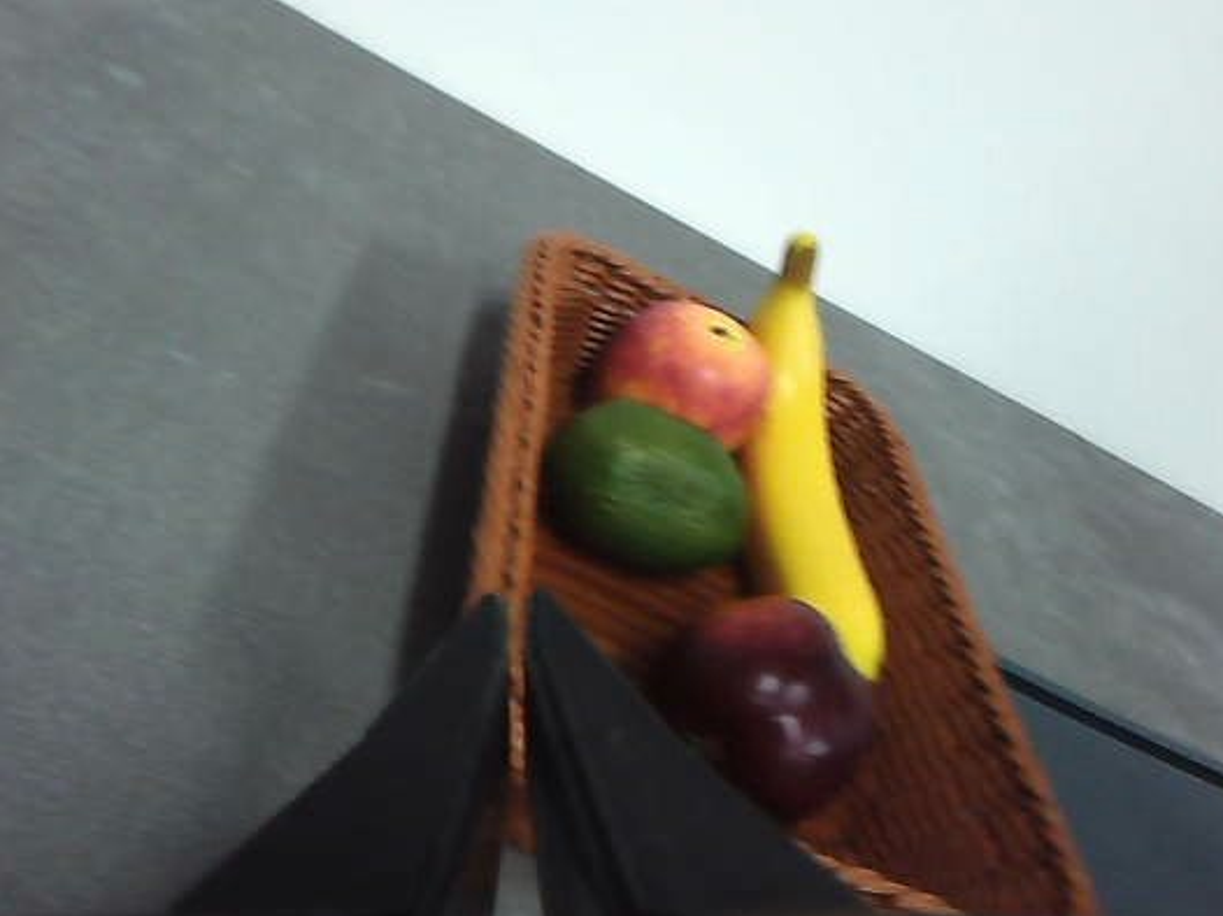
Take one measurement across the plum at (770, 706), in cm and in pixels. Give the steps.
Real span ~ 4.8 cm
Edges: (722, 755), (835, 641)
Span in pixels = sqrt((835 - 722)**2 + (755 - 641)**2) = 161 px
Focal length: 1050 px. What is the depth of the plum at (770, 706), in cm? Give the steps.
Distance = focal length * real span / span in pixels = 1050 * 4.8 / 161 = 31.3 cm
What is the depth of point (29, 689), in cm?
25.3
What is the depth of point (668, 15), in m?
0.69
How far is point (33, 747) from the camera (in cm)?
24.3
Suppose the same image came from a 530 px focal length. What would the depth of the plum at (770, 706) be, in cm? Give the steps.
Distance = focal length * real span / span in pixels = 530 * 4.8 / 161 = 15.8 cm
